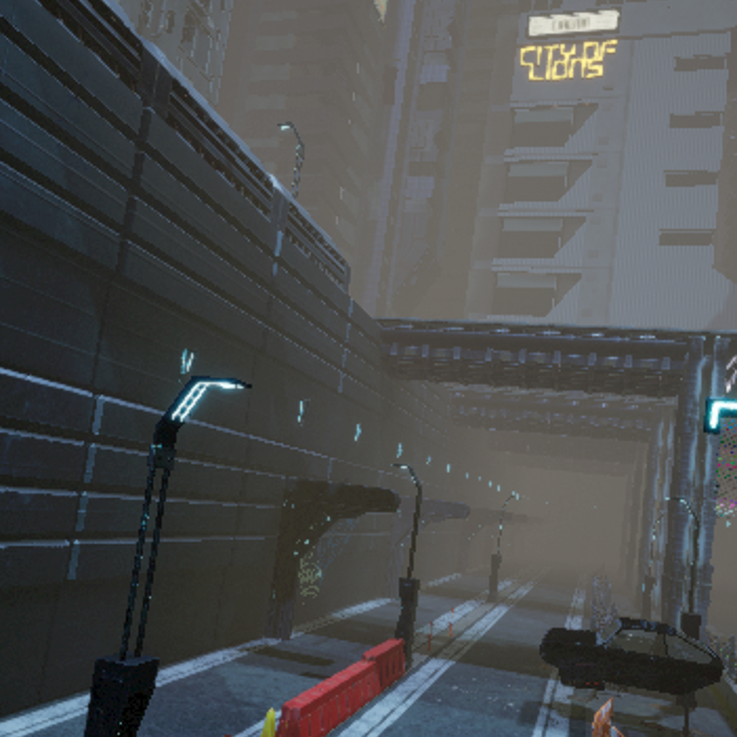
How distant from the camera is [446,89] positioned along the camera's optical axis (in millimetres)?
72507

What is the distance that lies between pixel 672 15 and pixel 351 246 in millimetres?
40427

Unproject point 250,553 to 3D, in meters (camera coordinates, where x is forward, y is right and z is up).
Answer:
(19.06, -3.35, -5.40)

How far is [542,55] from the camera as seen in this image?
74050 mm

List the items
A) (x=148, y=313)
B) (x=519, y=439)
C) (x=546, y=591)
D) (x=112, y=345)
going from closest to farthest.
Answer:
(x=112, y=345) < (x=148, y=313) < (x=546, y=591) < (x=519, y=439)

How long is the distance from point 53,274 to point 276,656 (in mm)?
11357

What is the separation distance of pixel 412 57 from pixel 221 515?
213ft

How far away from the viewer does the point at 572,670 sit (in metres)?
14.4

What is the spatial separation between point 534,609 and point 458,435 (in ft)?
48.4

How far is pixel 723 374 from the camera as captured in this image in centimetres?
2412

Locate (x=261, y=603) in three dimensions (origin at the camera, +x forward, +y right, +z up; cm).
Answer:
(2023, -327, -733)

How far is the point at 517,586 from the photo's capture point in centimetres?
4311

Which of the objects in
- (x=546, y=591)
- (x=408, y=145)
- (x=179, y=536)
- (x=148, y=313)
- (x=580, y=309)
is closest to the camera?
(x=148, y=313)

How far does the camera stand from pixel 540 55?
74.0 metres

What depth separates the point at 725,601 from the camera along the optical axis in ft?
195

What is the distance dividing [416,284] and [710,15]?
129 ft

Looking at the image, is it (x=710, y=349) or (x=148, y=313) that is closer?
(x=148, y=313)

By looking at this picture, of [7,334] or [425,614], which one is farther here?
[425,614]

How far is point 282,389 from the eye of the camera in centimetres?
2098

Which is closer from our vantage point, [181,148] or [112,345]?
[112,345]

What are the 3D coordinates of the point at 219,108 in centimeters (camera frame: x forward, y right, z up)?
(6084, -1251, 2173)

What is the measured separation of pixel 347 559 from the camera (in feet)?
88.7

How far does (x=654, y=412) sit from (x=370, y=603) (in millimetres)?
22370
